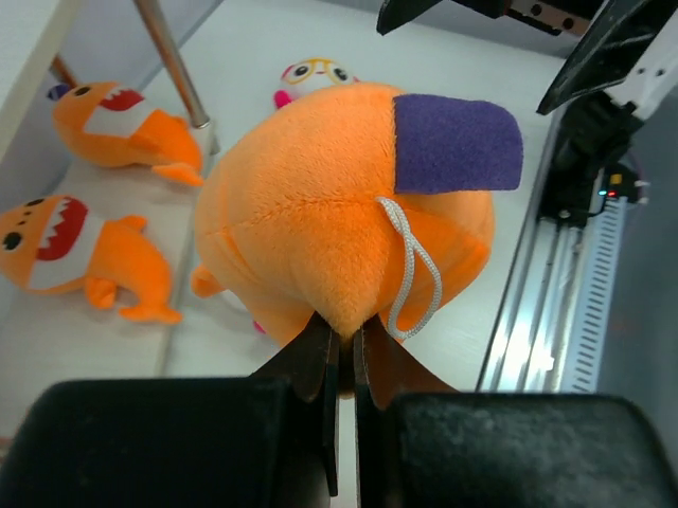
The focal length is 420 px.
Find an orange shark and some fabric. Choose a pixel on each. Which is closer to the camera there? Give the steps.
Orange shark: at (107, 124), depth ≈ 52.1 cm
Fabric: at (295, 235), depth ≈ 10.8 cm
Depths: 10.8 < 52.1
Closer to the camera: fabric
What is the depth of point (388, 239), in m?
0.10
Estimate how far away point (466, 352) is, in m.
0.52
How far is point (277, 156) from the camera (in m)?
0.11
